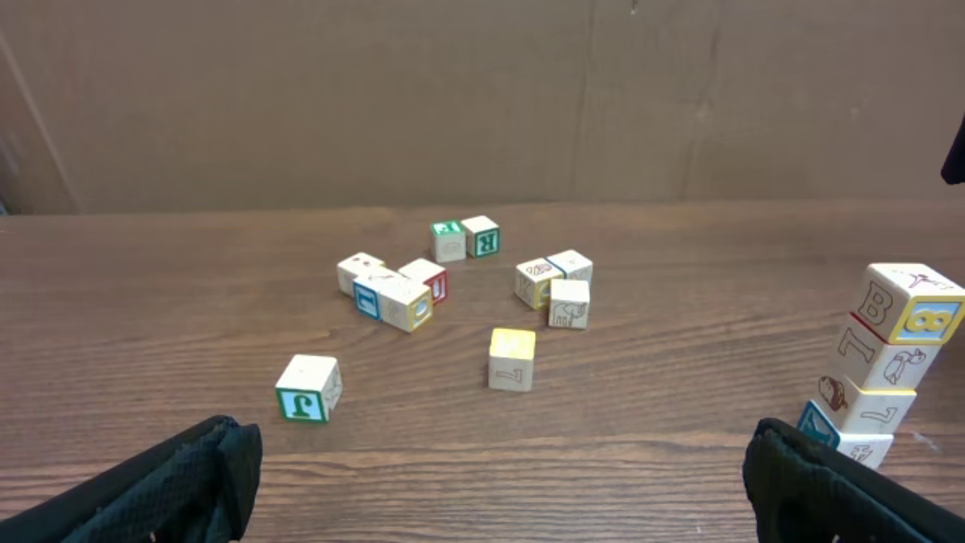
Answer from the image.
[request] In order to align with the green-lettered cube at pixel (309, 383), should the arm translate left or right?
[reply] Left
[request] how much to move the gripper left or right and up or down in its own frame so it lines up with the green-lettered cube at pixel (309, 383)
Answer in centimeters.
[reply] Left by 10.7 centimeters; down by 12.1 centimeters
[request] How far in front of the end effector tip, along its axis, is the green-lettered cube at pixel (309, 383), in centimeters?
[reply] 16.9 centimeters
